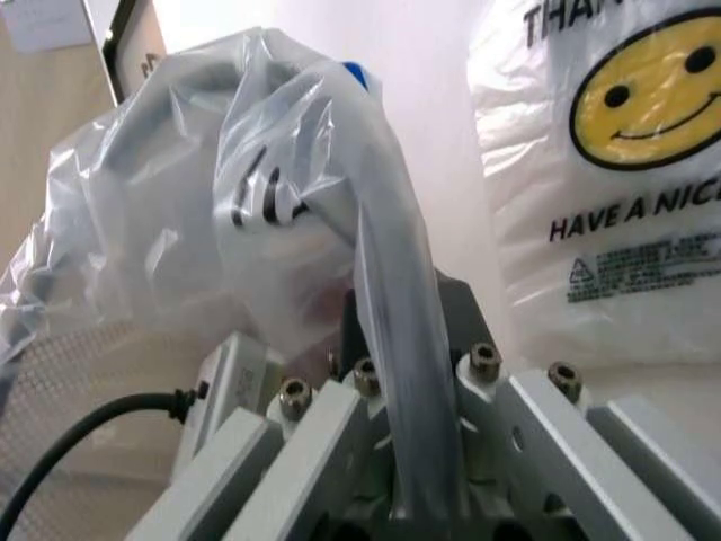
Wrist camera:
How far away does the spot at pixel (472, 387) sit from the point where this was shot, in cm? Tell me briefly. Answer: Its depth is about 9.1 cm.
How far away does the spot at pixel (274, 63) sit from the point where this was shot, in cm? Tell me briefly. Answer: Its depth is about 11.7 cm.
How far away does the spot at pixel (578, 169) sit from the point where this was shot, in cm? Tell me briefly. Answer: Its depth is about 34.1 cm.
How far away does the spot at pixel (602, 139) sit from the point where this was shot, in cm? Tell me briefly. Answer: Its depth is about 32.6 cm.
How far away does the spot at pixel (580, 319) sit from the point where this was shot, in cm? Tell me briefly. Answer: Its depth is about 37.2 cm.
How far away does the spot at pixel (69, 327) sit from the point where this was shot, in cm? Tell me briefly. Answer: Its depth is about 17.3 cm.
